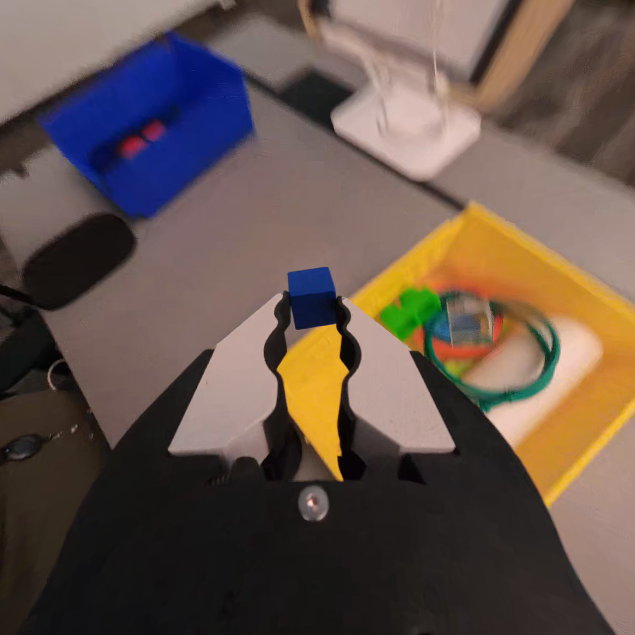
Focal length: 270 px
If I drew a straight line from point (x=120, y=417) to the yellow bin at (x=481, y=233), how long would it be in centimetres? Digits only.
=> 50.3
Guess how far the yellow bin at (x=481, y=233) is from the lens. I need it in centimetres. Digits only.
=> 29.3
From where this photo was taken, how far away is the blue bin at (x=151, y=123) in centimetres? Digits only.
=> 52.8
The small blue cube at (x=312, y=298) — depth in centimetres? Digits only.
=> 14.2
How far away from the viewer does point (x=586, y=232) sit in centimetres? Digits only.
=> 36.6
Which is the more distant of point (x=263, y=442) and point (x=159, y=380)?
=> point (x=159, y=380)
